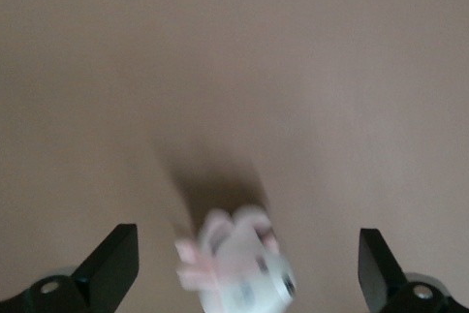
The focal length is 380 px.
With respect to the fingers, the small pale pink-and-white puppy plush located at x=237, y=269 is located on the left.
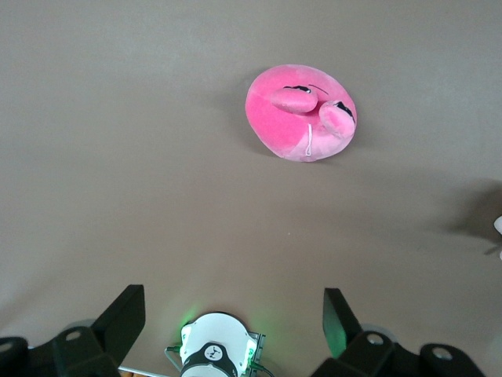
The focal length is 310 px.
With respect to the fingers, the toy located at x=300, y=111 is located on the right.
